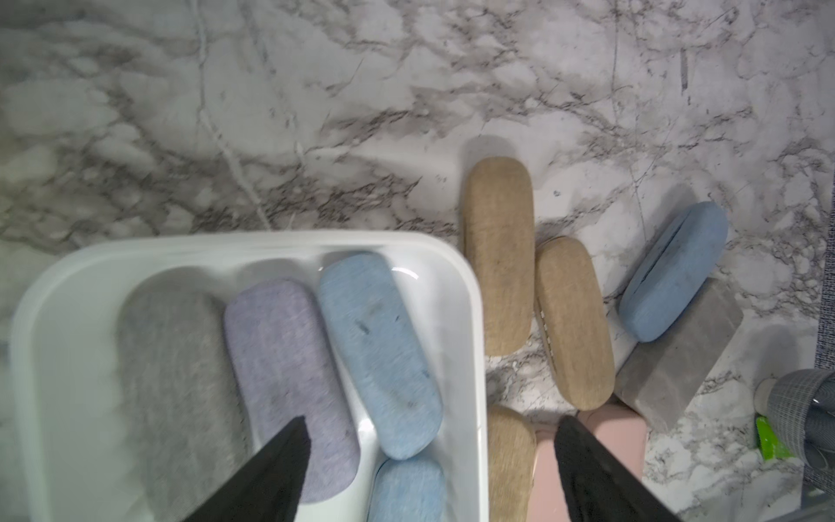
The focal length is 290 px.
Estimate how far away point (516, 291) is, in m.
0.242
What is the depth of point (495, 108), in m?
0.261
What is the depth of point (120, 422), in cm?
18.2
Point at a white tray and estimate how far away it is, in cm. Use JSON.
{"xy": [82, 481], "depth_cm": 15.9}
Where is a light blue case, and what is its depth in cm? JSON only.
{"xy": [363, 309], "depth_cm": 21.0}
